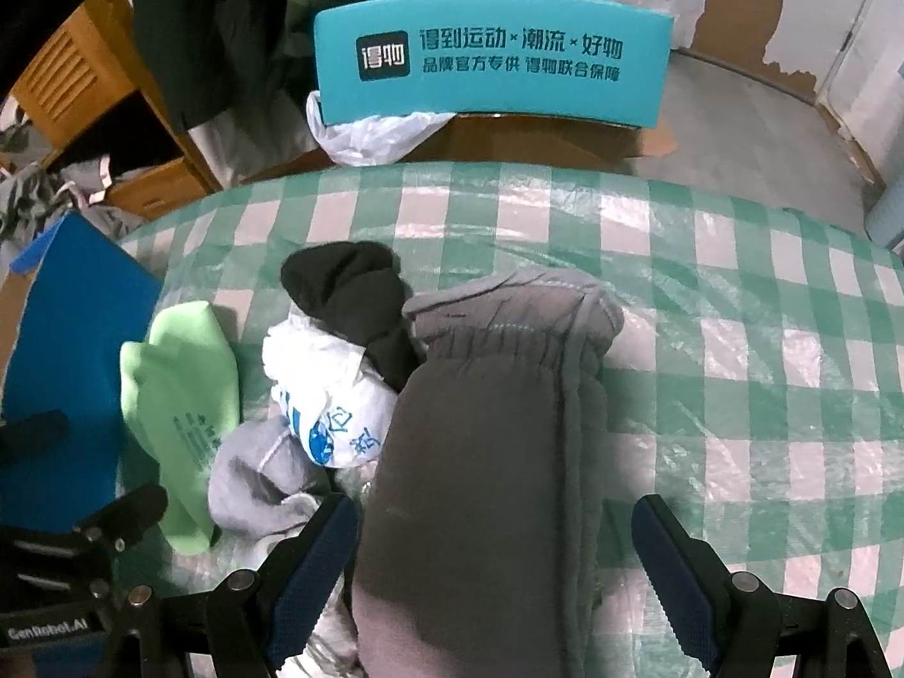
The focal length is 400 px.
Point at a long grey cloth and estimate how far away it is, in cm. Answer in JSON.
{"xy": [474, 561], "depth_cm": 13.7}
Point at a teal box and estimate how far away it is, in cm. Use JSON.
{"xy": [570, 61], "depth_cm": 26.5}
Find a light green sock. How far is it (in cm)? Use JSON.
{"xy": [179, 379], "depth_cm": 18.0}
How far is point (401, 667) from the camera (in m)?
0.136
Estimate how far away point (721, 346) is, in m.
0.200
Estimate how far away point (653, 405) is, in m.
0.197
